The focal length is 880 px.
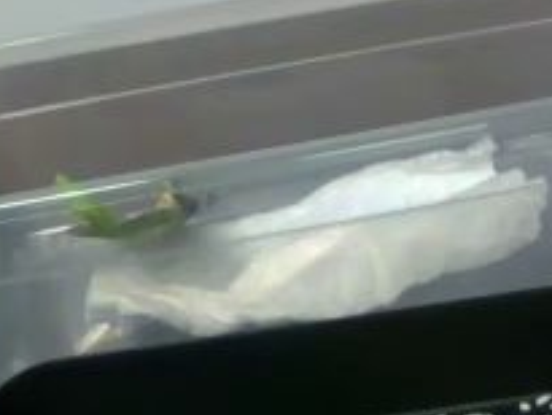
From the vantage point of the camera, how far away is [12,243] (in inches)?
10.57

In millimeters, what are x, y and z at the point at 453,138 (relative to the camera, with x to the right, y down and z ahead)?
(56, -22, 286)

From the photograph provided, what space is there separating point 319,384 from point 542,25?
0.683ft

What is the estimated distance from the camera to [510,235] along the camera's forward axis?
316 mm

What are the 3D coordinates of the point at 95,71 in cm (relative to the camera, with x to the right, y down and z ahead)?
(-8.0, -6.0, 37.7)

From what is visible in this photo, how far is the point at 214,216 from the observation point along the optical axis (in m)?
0.282

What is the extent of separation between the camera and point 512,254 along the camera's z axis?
32.1 centimetres

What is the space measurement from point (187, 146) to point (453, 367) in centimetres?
16.0

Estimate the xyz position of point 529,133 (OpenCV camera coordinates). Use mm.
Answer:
(80, -24, 290)

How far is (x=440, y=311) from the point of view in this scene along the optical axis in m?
0.300

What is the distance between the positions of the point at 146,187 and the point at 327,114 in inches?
6.34

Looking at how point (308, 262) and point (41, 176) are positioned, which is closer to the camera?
point (308, 262)

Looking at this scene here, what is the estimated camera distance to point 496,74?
16.50 inches

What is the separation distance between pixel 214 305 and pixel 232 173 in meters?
0.056

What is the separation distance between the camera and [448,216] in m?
0.306

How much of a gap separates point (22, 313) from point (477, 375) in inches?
6.20

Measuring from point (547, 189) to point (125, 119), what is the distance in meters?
0.182

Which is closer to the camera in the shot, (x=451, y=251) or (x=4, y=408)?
(x=4, y=408)

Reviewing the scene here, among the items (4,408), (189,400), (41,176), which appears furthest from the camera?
(41,176)

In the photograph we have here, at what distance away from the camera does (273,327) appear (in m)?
0.320

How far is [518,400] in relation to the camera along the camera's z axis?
0.319 m

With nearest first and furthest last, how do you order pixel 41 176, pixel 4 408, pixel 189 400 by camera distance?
pixel 4 408
pixel 189 400
pixel 41 176

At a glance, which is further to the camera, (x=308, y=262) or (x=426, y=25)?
(x=426, y=25)
